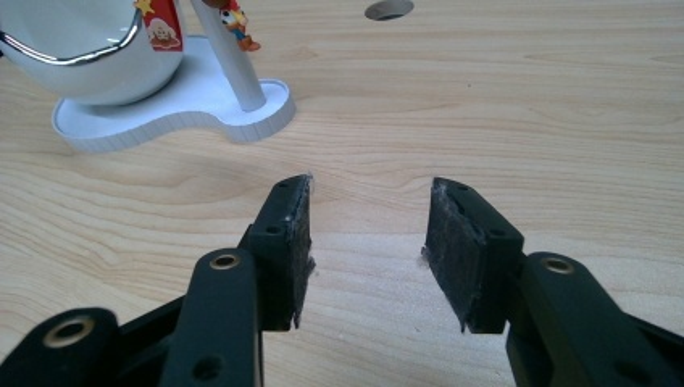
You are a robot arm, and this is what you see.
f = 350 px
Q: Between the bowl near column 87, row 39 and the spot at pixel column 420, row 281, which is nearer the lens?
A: the spot at pixel column 420, row 281
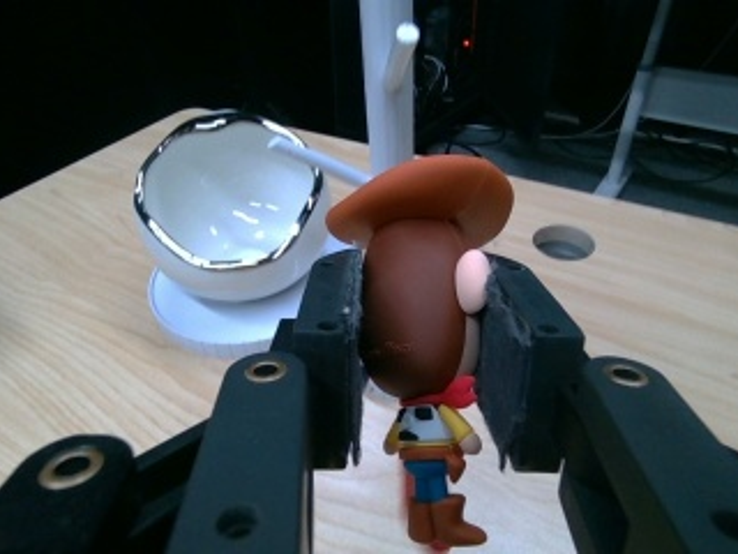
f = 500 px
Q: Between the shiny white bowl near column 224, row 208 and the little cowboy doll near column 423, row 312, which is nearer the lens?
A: the little cowboy doll
